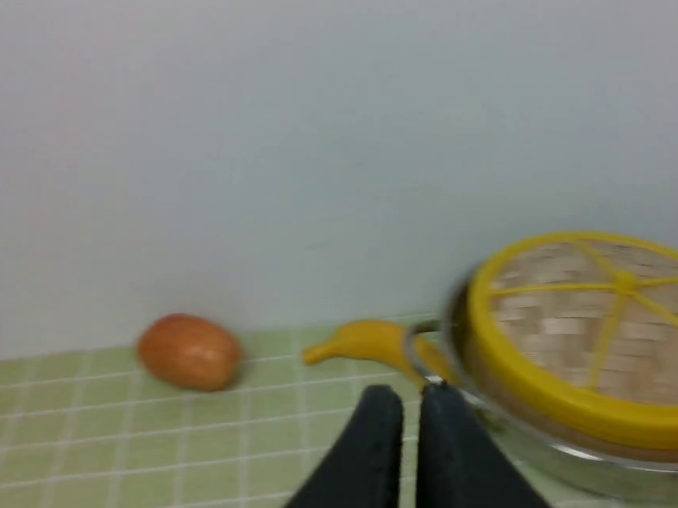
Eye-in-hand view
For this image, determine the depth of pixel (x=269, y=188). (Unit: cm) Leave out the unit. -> 59.3
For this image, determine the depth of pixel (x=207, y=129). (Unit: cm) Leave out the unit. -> 55.9
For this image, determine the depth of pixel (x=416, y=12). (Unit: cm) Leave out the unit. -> 52.4
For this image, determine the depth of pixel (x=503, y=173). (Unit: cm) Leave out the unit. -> 60.6
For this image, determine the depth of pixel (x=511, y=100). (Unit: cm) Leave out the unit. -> 57.1
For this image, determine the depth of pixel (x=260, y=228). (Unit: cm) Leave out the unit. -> 61.4
